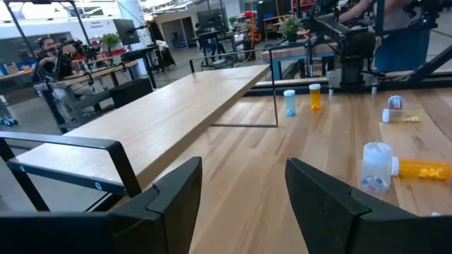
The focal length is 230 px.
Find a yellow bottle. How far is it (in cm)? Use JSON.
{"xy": [314, 87], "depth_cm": 58.4}
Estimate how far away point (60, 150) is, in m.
0.254
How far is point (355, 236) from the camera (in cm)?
6.0
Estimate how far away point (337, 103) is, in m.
0.595
